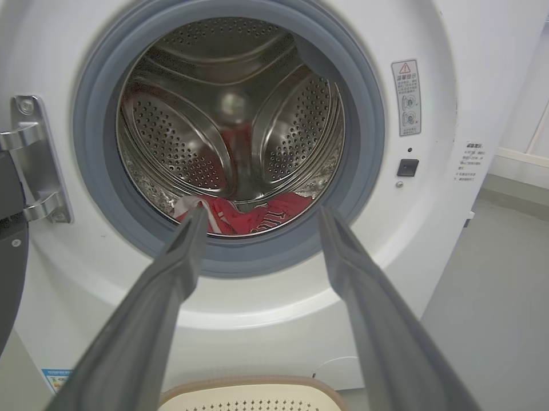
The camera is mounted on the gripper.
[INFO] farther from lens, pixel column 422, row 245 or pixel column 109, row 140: pixel column 422, row 245
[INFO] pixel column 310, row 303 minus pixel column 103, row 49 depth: 182 mm
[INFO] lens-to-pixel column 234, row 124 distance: 686 mm
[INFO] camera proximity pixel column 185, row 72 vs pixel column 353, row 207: pixel column 353, row 207
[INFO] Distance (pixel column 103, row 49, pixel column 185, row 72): 384 mm
